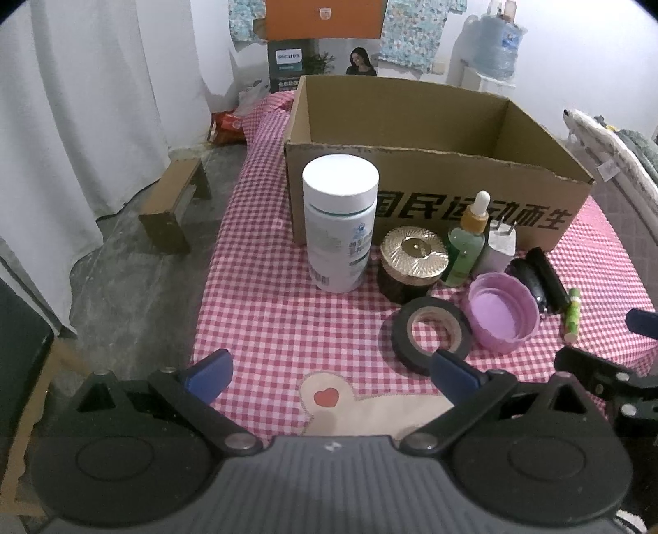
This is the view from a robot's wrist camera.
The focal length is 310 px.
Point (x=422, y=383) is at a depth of 21 cm.
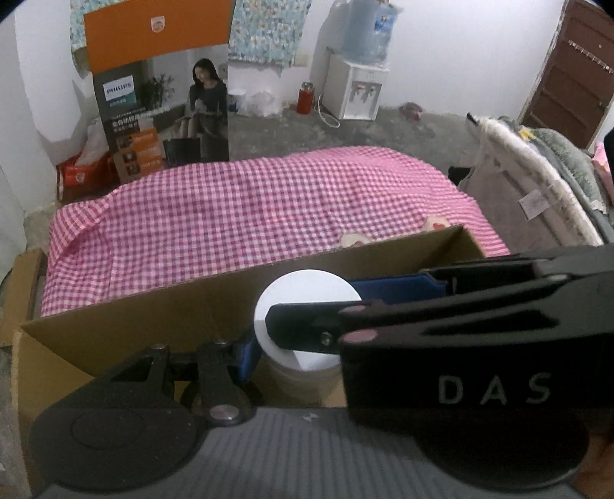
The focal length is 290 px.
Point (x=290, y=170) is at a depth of 34 cm.
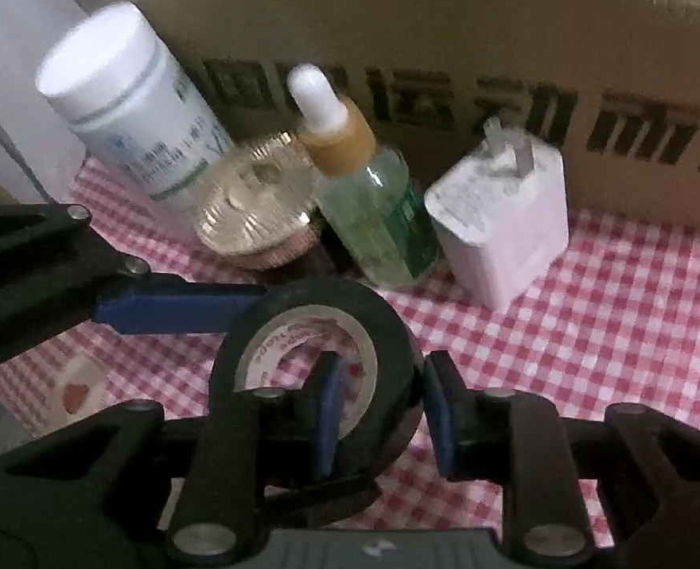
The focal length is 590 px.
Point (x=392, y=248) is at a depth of 22 cm.
